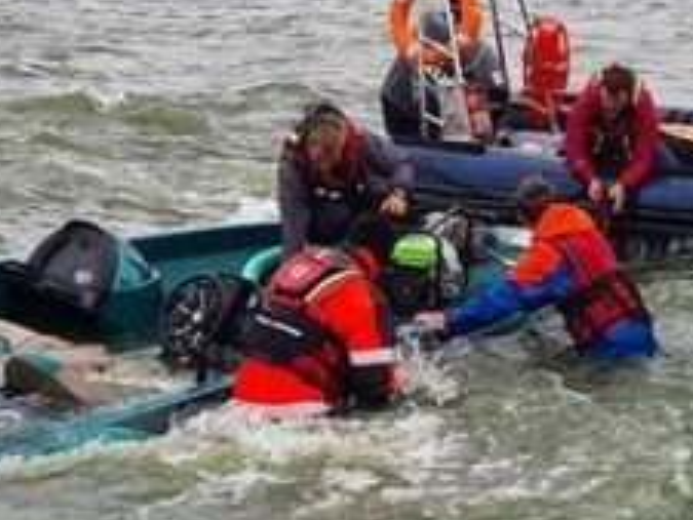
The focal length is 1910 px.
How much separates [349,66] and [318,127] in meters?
16.7

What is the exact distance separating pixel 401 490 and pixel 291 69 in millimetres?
17777

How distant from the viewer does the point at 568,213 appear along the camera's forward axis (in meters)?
9.02

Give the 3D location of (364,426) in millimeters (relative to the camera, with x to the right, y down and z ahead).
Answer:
(76, 683, 7901)

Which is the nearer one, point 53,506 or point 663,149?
point 53,506

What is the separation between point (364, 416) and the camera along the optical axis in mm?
7974

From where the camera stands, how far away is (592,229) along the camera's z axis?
29.7ft

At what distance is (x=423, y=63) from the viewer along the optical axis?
12.9 m

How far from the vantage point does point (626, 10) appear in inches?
1411

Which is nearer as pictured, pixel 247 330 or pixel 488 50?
pixel 247 330

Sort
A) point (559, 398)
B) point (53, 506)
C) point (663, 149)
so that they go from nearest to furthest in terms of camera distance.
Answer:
1. point (53, 506)
2. point (559, 398)
3. point (663, 149)

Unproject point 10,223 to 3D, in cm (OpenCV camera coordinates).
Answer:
(-250, -28, 1416)

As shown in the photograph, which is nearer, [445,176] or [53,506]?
[53,506]

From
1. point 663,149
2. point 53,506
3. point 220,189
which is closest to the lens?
point 53,506

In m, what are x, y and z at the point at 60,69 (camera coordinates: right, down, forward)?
(-3.52, -2.34, 23.32)

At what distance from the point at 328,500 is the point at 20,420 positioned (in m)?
1.55

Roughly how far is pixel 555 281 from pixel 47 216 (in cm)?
654

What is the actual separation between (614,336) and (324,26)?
2344cm

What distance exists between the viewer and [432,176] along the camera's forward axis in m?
12.3

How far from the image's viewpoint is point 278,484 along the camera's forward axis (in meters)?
7.35

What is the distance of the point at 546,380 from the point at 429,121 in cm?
413

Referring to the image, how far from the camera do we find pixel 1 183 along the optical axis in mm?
15715

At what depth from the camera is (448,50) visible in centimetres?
1302
